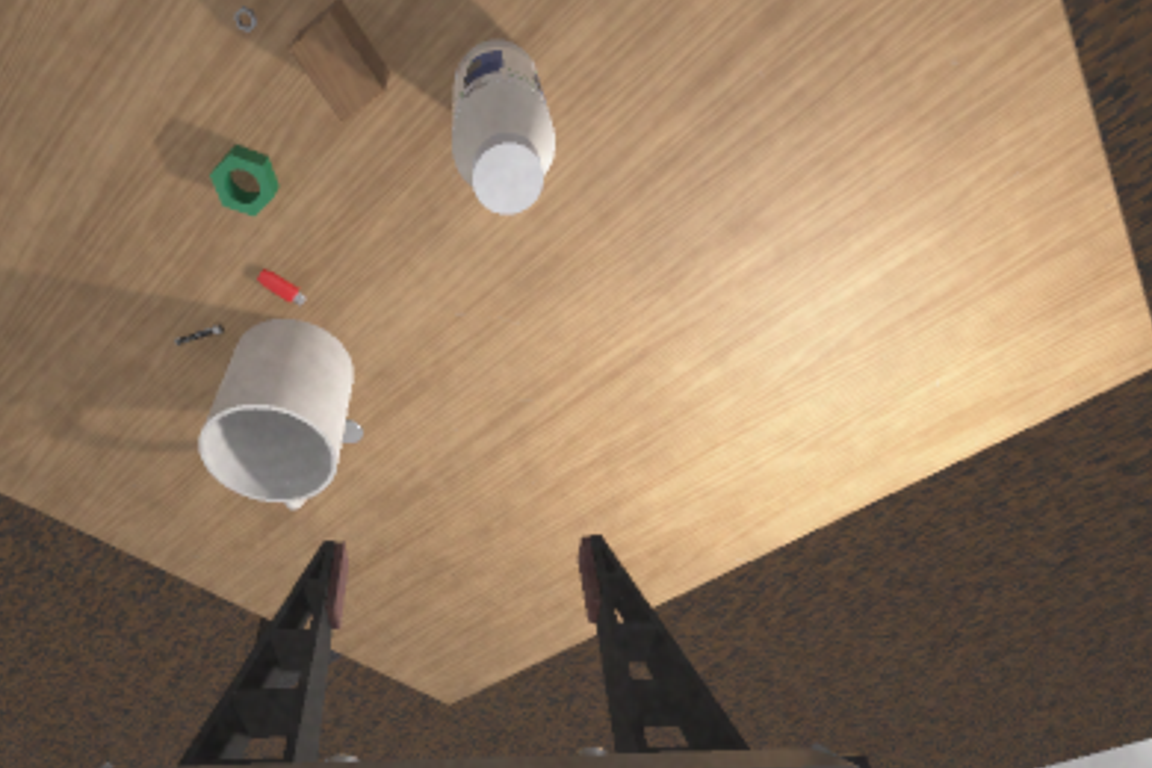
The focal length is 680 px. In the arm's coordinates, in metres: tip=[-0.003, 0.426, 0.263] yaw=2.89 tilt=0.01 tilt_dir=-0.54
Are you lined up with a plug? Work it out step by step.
Plug: pixel (282, 288)
Where the gripper would land: (461, 158)
Error right in the picture: about -0.120 m
Error up in the picture: about -0.118 m
Picture right, in the arm's axes = (cos(yaw), sin(yaw)) = (cos(2.89), sin(2.89)) = (-0.969, 0.249)
Picture up, in the arm's axes = (-sin(yaw), cos(yaw)) = (-0.249, -0.969)
Move = error right * picture right + error up * picture up = -0.120 * (-0.969, 0.249) + (-0.118) * (-0.249, -0.969) = (0.146, 0.084) m
Goal = tip + move = (-0.003, 0.426) + (0.146, 0.084) = (0.143, 0.510) m
Length of the move = sqrt(0.146^2 + 0.084^2) = 0.168 m
Lined up (within 0.02 m)? 0.168 >= 0.02, so no
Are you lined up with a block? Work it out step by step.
Block: pixel (341, 60)
Where the gripper would land: (461, 158)
Error right in the picture: about -0.059 m
Error up in the picture: about 0.024 m
Picture right, in the arm's axes = (cos(yaw), sin(yaw)) = (cos(2.89), sin(2.89)) = (-0.969, 0.249)
Picture up, in the arm's axes = (-sin(yaw), cos(yaw)) = (-0.249, -0.969)
Move = error right * picture right + error up * picture up = -0.059 * (-0.969, 0.249) + 0.024 * (-0.249, -0.969) = (0.051, -0.038) m
Goal = tip + move = (-0.003, 0.426) + (0.051, -0.038) = (0.048, 0.388) m
Length of the move = sqrt(0.051^2 + (-0.038)^2) = 0.064 m
Lined up (within 0.02 m)? 0.064 >= 0.02, so no
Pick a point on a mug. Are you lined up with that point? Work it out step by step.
Mug: pixel (273, 441)
Where the gripper would land: (461, 158)
Error right in the picture: about -0.142 m
Error up in the picture: about -0.227 m
Picture right, in the arm's axes = (cos(yaw), sin(yaw)) = (cos(2.89), sin(2.89)) = (-0.969, 0.249)
Picture up, in the arm's axes = (-sin(yaw), cos(yaw)) = (-0.249, -0.969)
Move = error right * picture right + error up * picture up = -0.142 * (-0.969, 0.249) + (-0.227) * (-0.249, -0.969) = (0.194, 0.185) m
Goal = tip + move = (-0.003, 0.426) + (0.194, 0.185) = (0.191, 0.611) m
Length of the move = sqrt(0.194^2 + 0.185^2) = 0.268 m
Lined up (within 0.02 m)? 0.268 >= 0.02, so no
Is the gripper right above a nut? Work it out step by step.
Nut: pixel (234, 193)
Where the gripper would land: (461, 158)
Error right in the picture: about -0.135 m
Error up in the picture: about -0.052 m
Picture right, in the arm's axes = (cos(yaw), sin(yaw)) = (cos(2.89), sin(2.89)) = (-0.969, 0.249)
Picture up, in the arm's axes = (-sin(yaw), cos(yaw)) = (-0.249, -0.969)
Move = error right * picture right + error up * picture up = -0.135 * (-0.969, 0.249) + (-0.052) * (-0.249, -0.969) = (0.144, 0.017) m
Goal = tip + move = (-0.003, 0.426) + (0.144, 0.017) = (0.141, 0.443) m
Length of the move = sqrt(0.144^2 + 0.017^2) = 0.145 m
Lined up (within 0.02 m)? 0.145 >= 0.02, so no
